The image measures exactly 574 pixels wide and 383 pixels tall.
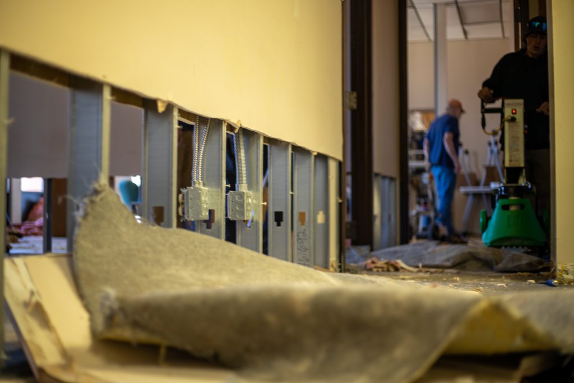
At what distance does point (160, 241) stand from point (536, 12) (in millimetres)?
4698

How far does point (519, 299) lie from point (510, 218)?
305 centimetres

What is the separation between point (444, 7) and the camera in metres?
9.67

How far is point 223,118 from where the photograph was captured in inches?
94.5

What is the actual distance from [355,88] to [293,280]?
3753 millimetres

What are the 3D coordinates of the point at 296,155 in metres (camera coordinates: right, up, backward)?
(0.05, 0.21, -3.51)

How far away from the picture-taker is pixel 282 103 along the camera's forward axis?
3074 mm

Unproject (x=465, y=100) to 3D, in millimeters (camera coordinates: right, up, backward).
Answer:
(3260, 1658, -11227)

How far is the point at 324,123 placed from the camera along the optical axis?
3.80 meters

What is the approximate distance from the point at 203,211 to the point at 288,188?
2.99ft

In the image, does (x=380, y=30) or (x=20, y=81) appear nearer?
(x=20, y=81)

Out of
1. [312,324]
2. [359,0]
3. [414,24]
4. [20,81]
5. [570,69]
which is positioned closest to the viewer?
[312,324]

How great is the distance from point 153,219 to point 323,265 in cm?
189

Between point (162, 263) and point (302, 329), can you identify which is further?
point (162, 263)

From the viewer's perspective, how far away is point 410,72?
38.7 feet

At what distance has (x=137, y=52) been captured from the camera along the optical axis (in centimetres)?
181

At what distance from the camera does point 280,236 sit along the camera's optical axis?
3166mm

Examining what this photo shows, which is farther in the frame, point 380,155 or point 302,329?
point 380,155

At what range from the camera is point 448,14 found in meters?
10.5

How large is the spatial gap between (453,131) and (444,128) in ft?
0.32

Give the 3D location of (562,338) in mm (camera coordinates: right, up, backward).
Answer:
(563, -300, -1257)

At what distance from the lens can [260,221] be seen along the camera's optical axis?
110 inches

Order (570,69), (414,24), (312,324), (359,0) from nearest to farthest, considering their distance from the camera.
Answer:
(312,324) → (570,69) → (359,0) → (414,24)
